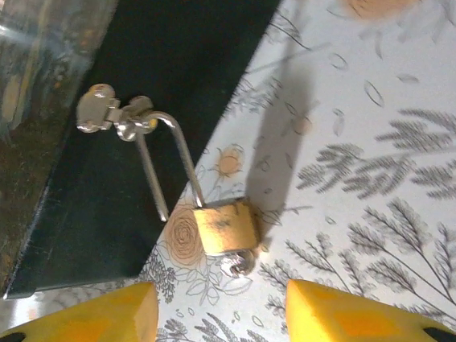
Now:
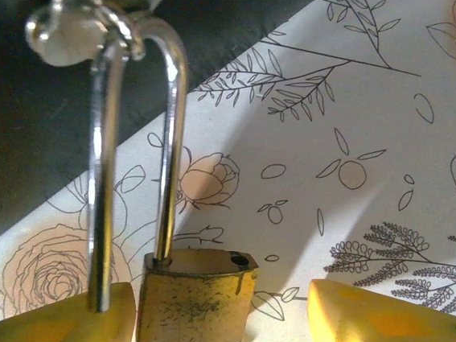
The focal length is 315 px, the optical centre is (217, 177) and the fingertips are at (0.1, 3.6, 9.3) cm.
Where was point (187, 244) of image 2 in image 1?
[226, 196]
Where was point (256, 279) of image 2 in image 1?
[247, 205]
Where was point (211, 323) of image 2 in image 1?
[230, 232]
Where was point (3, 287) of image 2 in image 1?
[166, 239]
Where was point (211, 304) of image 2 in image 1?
[224, 221]
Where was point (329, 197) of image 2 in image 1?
[290, 144]
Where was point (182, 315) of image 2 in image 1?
[214, 229]
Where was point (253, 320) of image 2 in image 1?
[268, 230]
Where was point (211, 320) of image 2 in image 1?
[229, 230]
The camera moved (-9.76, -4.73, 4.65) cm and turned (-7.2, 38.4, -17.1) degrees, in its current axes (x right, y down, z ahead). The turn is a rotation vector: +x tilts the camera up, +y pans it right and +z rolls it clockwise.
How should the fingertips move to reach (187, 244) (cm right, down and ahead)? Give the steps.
In image 1: (226, 196)
Lens distortion: small
Without the rotation = (226, 196) rotated by (7.2, -38.4, 17.1) degrees = (-16, 119)
Shift in x = -16 − 187 = -203 px
Pixels from centre = -16 − 217 = -233 px
Depth = (focal length × move right − pixels from centre × move ahead) / shift = (315 × (-9.76) − (-233) × 4.65) / (-203) = (-3074.4 − (-1083.45)) / (-203) = -1990.95 / (-203) = 9.8 cm
Right of the camera = (x − centre x) × depth / focal length = (187 − 217) × 9.8 / 315 = -0.9 cm
Down from the camera = (y − centre y) × depth / focal length = (244 − 177) × 9.8 / 315 = 2.1 cm
Offset = (right, down, depth) − fingertips = (-0.9, 2.1, 9.8) − (0.1, 3.6, 9.3) = (-1.0, -1.5, 0.5) cm
Between the fingers? maybe
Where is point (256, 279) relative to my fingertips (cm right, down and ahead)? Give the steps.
In image 1: (247, 205)
Lens distortion: small
Without the rotation = (247, 205) rotated by (7.2, -38.4, 17.1) degrees = (11, 138)
Shift in x = 11 − 256 = -245 px
Pixels from centre = 11 − 217 = -206 px
Depth = (focal length × move right − pixels from centre × move ahead) / shift = (315 × (-9.76) − (-206) × 4.65) / (-245) = (-3074.4 − (-957.9)) / (-245) = -2116.5 / (-245) = 8.6 cm
Right of the camera = (x − centre x) × depth / focal length = (256 − 217) × 8.6 / 315 = 1.1 cm
Down from the camera = (y − centre y) × depth / focal length = (279 − 177) × 8.6 / 315 = 2.8 cm
Offset = (right, down, depth) − fingertips = (1.1, 2.8, 8.6) − (0.1, 3.6, 9.3) = (1.0, -0.8, -0.7) cm
Between the fingers? yes
